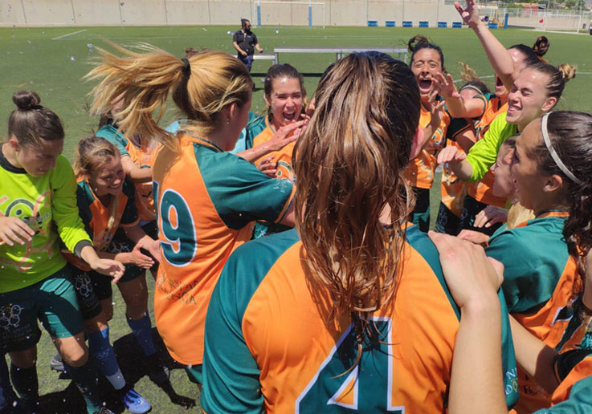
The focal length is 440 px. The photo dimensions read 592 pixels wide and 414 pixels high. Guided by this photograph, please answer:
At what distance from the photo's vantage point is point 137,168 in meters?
3.22

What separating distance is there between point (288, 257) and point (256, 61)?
63.6 feet

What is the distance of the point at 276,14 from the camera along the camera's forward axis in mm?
43188

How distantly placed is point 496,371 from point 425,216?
3.23 meters

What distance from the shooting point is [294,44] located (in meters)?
23.6

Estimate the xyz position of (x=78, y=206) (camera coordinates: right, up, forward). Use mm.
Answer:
(-1337, 2, 2717)

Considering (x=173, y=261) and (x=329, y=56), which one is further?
(x=329, y=56)

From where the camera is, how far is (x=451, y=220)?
13.1 feet

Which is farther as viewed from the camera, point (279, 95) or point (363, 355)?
point (279, 95)

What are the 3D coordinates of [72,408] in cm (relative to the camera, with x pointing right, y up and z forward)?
(-146, -132, 290)

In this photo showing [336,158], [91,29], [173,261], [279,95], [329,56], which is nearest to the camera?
[336,158]

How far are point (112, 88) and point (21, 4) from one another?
148ft

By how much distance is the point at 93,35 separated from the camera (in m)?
27.4

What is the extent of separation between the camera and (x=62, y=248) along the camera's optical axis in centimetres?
269

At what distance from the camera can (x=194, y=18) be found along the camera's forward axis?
1647 inches

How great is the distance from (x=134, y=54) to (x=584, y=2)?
9026 cm

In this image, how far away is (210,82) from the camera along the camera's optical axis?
1.90m

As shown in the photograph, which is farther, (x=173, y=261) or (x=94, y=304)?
(x=94, y=304)

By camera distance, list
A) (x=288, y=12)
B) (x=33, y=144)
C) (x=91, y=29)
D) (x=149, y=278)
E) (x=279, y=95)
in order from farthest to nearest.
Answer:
(x=288, y=12)
(x=91, y=29)
(x=149, y=278)
(x=279, y=95)
(x=33, y=144)

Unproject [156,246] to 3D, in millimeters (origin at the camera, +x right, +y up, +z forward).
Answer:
(-831, -237, 2631)

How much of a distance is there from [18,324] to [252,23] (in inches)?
1737

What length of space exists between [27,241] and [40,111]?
72cm

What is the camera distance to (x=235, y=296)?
1.08m
